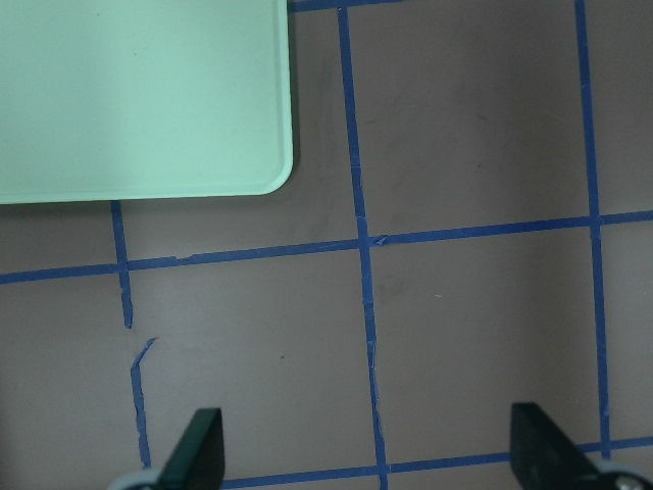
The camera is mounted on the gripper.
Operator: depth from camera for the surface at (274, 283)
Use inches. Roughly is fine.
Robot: 19 inches
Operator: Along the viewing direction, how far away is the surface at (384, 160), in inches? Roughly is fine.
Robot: 19 inches
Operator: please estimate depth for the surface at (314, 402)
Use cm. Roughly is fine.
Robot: 50 centimeters
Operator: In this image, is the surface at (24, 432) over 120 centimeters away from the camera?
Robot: No
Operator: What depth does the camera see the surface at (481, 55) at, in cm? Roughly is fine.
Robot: 47 centimeters
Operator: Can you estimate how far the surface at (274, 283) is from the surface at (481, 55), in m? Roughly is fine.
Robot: 0.31 meters
